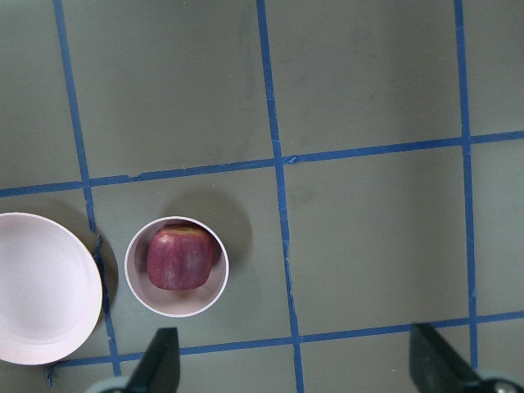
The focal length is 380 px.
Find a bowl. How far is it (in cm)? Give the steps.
Pixel: (190, 302)
Opposite edges: (176, 216), (176, 317)
Span in the image = 317 - 216 = 101 px
True span ≈ 12.0 cm
Depth = focal length · true span / span in the image = 380 · 12.0 / 101 = 45.1 cm
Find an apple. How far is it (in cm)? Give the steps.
Pixel: (181, 249)
Opposite edges: (147, 257), (212, 257)
Span in the image = 212 - 147 = 65 px
True span ≈ 7.4 cm
Depth = focal length · true span / span in the image = 380 · 7.4 / 65 = 43.3 cm
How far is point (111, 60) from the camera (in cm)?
46.5
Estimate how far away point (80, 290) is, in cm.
49.6
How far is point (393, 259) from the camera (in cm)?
49.7
